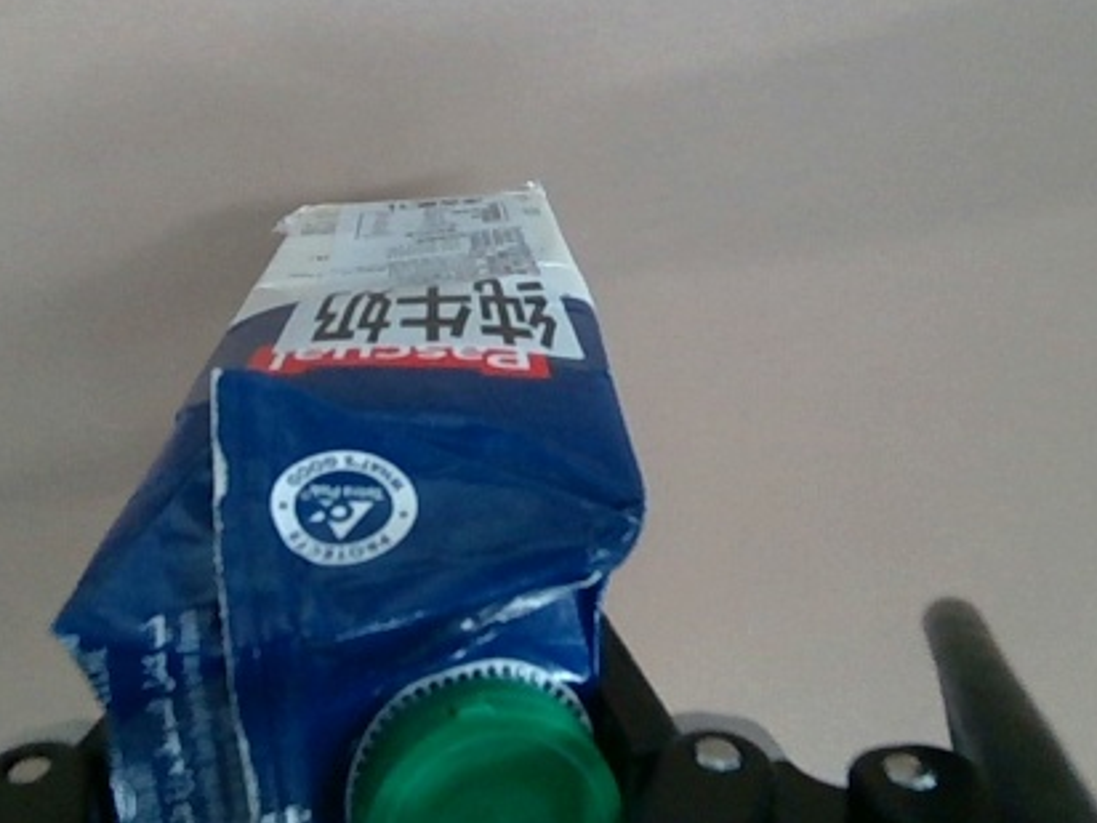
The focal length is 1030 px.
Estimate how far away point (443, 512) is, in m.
0.123
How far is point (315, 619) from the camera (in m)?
0.113
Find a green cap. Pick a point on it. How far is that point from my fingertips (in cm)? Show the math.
Where the fingertips would meet: pixel (399, 651), depth ≈ 16.4 cm
Green cap: pixel (480, 789), depth ≈ 11.1 cm
Forward = object depth − fingertip depth = 11.1 − 16.4 = -5.3 cm
Right of the fingertips ≈ 1.2 cm
Down from the fingertips ≈ -0.4 cm
Straight-line distance = √(forward² + right² + down²) = √((-5.3)² + 1.2² + (-0.4)²) = 5.4 cm
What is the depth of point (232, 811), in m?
0.115
